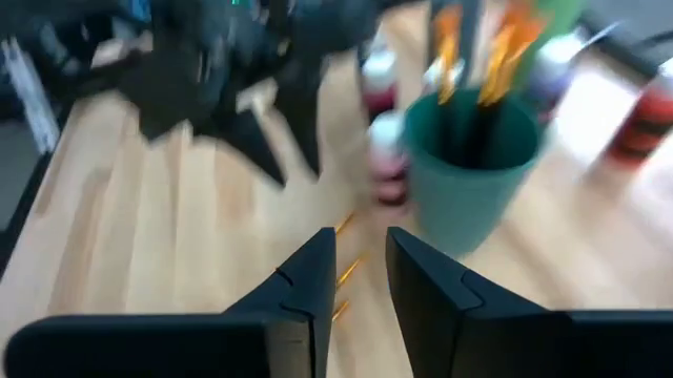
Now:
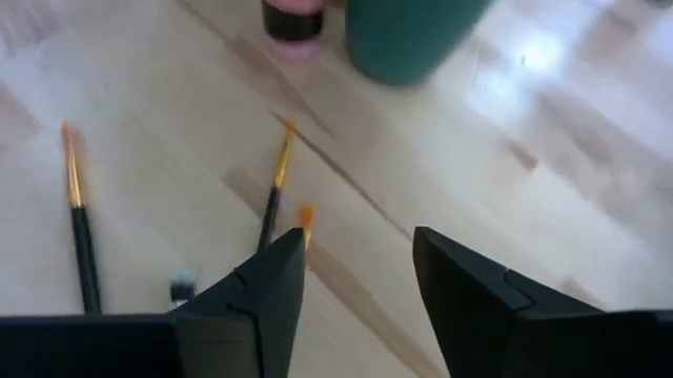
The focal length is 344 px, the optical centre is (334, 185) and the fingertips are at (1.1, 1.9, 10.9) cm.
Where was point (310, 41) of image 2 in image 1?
[395, 208]
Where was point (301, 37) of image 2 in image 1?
[389, 204]
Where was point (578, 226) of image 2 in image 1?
out of view
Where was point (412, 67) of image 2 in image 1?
[462, 241]
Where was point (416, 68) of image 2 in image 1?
[465, 242]
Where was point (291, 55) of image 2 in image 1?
[381, 214]
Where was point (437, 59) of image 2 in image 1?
[477, 237]
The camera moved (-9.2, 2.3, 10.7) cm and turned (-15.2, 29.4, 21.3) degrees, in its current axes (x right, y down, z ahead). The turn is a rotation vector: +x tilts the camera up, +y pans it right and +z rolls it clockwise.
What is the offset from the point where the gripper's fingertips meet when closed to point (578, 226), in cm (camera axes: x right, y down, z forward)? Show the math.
Match in image 1: out of view, so can't triangulate
Depth ≈ 17.8 cm
Right of the camera ≈ 12.8 cm
Down from the camera ≈ 2.1 cm
From the fingertips = (right, down, depth) - fingertips = (12.8, 2.1, 17.8) - (1.1, 1.9, 10.9) = (11.7, 0.2, 6.9) cm
Is that point where the fingertips would close? no
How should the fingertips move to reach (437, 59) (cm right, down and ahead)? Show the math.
Match in image 1: (477, 237)
Lens distortion: small
Without the rotation = (477, 237) rotated by (15.2, -29.4, -21.3) degrees = (288, 125)
Disparity in x = 288 - 437 = -149 px
Pixels from centre = 288 - 334 = -46 px
Depth = (focal length * move right - pixels from centre * move ahead) / disparity = (344 * (-9.2) - (-46) * 10.7) / (-149) = (-3164.8 - (-492.2)) / (-149) = -2672.6 / (-149) = 17.9 cm
Right of the camera = (x - centre x) * depth / focal length = (437 - 334) * 17.9 / 344 = 5.4 cm
Down from the camera = (y - centre y) * depth / focal length = (59 - 185) * 17.9 / 344 = -6.6 cm
From the fingertips = (right, down, depth) - fingertips = (5.4, -6.6, 17.9) - (1.1, 1.9, 10.9) = (4.3, -8.5, 7.0) cm
Is that point where the fingertips would close? no
